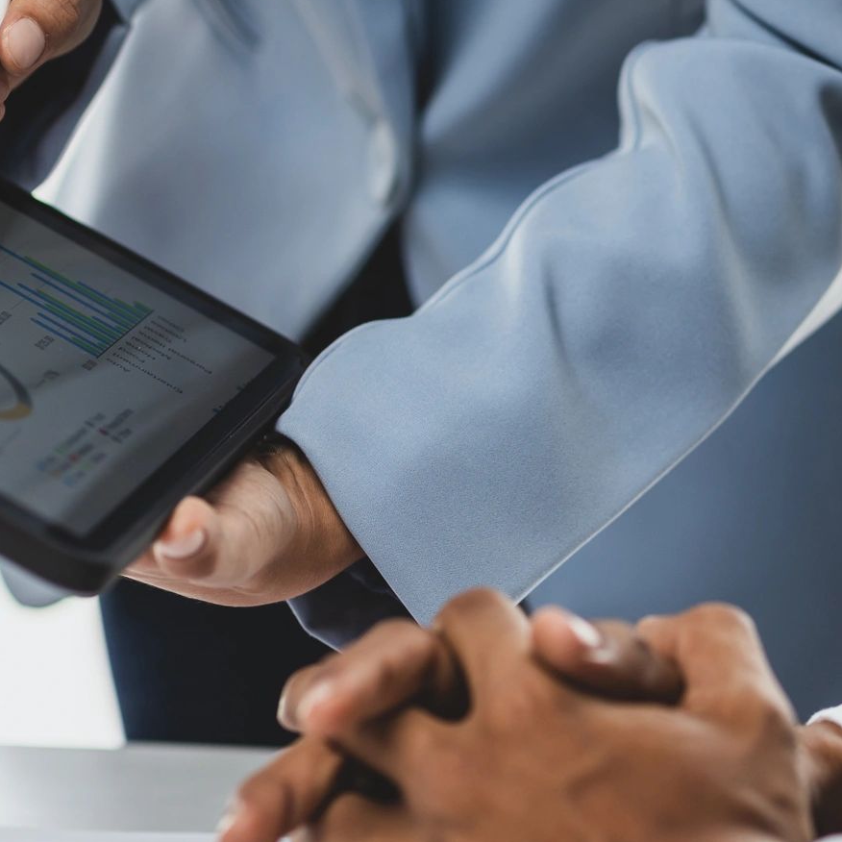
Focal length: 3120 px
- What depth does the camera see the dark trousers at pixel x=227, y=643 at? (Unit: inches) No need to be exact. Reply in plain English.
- Relative to the camera, the dark trousers at pixel x=227, y=643 sits at a depth of 47 inches.
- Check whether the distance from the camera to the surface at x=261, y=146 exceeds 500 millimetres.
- yes
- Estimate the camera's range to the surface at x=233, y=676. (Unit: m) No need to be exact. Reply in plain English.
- The surface at x=233, y=676 has a depth from the camera of 1.20 metres.
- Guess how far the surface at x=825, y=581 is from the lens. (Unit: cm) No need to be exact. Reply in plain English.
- The depth of the surface at x=825, y=581 is 115 centimetres.
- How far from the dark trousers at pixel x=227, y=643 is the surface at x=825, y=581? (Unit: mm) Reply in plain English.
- Going straight from the surface at x=825, y=581 to the dark trousers at pixel x=227, y=643 covers 231 millimetres.
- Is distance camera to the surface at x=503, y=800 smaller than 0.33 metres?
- no
